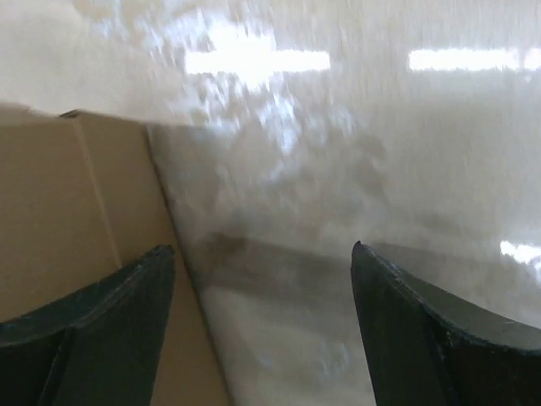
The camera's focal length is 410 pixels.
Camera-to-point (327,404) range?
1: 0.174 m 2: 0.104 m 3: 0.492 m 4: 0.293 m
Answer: 1: 0.174 m
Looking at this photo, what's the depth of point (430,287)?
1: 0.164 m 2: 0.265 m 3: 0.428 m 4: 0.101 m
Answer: 4: 0.101 m
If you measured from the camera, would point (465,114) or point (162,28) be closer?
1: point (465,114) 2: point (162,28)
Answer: 1: point (465,114)
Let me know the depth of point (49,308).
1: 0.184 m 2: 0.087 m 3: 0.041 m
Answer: 2: 0.087 m
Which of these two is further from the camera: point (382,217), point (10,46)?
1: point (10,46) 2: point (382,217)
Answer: 1: point (10,46)
